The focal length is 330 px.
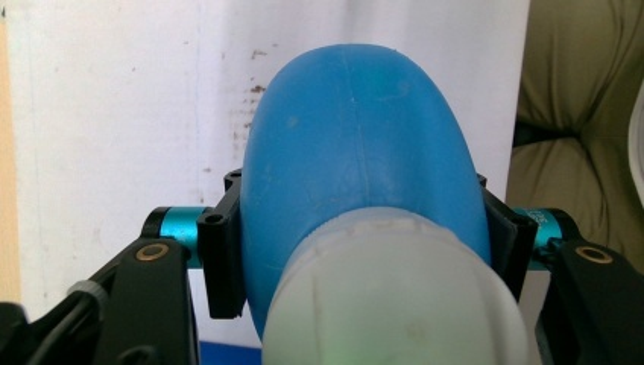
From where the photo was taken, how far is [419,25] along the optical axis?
0.30 meters

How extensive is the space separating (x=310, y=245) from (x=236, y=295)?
36mm

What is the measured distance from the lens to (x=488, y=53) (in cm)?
29.5

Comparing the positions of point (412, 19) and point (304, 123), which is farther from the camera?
point (412, 19)

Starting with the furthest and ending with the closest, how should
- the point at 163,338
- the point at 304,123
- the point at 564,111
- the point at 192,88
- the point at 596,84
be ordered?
the point at 564,111
the point at 596,84
the point at 192,88
the point at 304,123
the point at 163,338

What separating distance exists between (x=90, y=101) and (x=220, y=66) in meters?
0.14

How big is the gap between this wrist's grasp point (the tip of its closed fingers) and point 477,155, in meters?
0.24

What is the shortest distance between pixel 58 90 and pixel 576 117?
2.024 ft

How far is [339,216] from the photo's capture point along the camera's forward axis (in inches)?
2.75

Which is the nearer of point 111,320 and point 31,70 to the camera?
point 111,320

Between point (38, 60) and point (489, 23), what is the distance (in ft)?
1.45

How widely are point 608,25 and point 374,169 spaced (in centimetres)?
48.3

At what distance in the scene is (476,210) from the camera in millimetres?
85

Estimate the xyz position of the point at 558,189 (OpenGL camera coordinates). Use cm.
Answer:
(29.9, -0.9, -41.5)

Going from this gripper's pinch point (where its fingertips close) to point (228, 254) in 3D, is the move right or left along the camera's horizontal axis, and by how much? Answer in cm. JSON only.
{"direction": "left", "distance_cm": 3.3}

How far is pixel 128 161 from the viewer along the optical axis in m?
0.34

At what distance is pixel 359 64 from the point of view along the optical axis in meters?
0.09

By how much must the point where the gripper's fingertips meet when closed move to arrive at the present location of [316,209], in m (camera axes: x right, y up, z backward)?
(-0.011, 0.001, 0.037)

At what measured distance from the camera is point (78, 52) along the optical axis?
0.33 m

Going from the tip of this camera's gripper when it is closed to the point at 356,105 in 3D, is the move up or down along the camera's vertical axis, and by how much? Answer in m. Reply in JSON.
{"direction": "up", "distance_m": 0.027}

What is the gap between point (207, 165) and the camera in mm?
330

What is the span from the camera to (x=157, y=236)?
3.34 inches

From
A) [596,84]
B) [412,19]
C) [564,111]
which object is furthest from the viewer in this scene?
[564,111]

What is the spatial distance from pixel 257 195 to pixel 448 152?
0.05 m

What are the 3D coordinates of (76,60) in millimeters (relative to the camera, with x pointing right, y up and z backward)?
(-249, 124, -331)

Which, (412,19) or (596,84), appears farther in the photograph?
(596,84)

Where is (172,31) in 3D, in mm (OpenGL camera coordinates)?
(-146, 147, -319)
